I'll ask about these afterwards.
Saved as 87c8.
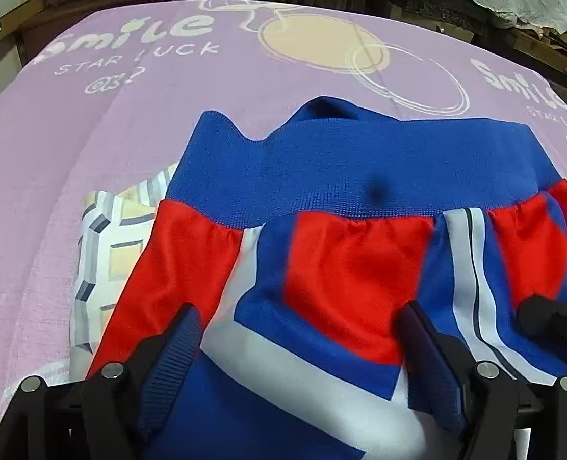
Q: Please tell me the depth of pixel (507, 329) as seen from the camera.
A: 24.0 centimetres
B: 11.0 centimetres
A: B
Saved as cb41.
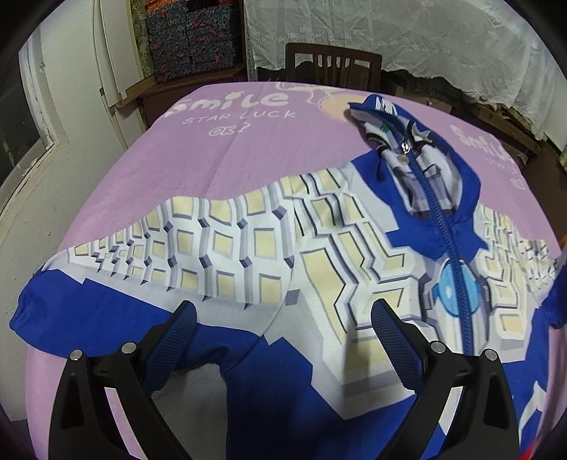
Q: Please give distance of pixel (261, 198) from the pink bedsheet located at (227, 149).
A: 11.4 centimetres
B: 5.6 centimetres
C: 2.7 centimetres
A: A
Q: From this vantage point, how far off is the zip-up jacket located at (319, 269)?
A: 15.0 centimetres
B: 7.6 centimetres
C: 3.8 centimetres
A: A
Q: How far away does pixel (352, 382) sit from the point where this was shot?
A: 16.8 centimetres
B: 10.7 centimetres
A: B
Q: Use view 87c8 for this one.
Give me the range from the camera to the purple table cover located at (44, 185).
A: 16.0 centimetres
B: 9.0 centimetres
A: A
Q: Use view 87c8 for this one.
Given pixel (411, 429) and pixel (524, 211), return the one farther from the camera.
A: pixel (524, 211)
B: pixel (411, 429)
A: A
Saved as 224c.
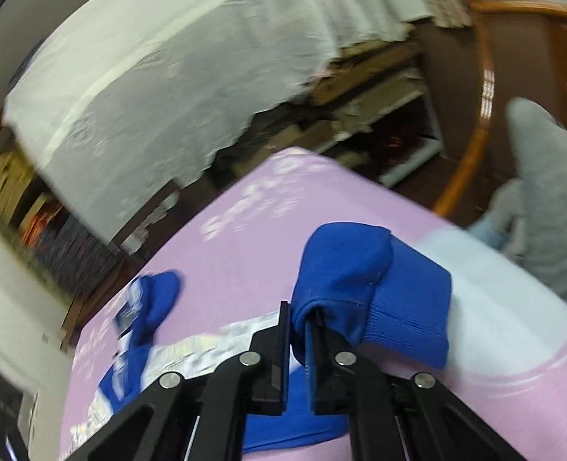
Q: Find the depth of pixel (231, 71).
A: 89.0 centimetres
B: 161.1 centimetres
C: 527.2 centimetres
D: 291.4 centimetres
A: A
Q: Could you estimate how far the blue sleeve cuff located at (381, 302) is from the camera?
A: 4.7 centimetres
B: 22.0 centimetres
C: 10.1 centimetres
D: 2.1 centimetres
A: C
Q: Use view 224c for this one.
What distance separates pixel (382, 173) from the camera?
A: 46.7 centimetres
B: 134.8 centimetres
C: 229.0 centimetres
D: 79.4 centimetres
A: B
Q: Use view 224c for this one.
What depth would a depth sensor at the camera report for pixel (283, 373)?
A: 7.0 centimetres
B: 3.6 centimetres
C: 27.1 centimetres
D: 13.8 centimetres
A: A
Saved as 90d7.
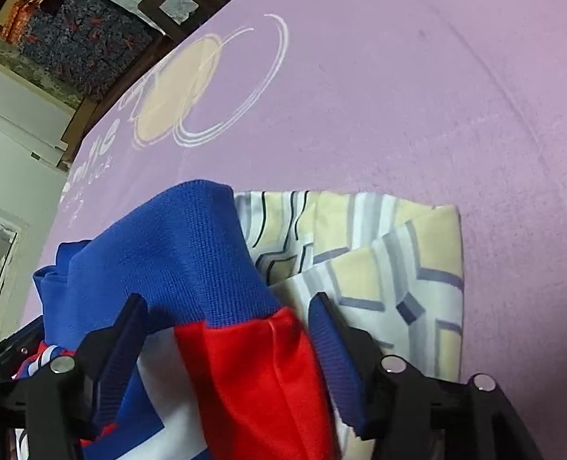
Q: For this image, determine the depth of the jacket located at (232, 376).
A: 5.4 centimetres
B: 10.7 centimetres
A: B
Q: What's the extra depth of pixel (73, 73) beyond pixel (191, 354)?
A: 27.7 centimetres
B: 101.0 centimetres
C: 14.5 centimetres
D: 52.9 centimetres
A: B
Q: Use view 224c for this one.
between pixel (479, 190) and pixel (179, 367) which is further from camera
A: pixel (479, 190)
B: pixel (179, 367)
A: A
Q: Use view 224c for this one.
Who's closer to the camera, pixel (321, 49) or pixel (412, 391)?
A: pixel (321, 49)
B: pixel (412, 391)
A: B
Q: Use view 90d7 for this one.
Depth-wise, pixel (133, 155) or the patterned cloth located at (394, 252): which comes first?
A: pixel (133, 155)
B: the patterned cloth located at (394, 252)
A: B
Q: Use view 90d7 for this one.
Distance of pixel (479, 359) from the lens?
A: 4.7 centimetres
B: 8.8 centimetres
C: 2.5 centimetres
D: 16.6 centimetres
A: B
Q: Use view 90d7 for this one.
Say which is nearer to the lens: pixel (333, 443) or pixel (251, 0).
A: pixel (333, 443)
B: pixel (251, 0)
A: A
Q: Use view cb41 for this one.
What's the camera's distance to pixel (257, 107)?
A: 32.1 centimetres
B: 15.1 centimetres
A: A
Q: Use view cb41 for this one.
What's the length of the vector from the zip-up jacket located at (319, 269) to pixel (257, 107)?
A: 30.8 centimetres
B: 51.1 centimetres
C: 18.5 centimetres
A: A
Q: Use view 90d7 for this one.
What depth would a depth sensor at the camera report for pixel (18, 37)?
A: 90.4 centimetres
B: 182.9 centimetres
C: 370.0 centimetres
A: A
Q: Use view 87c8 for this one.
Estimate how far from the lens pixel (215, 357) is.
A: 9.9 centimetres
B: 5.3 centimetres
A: A
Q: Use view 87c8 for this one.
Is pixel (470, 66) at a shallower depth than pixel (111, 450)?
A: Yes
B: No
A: B
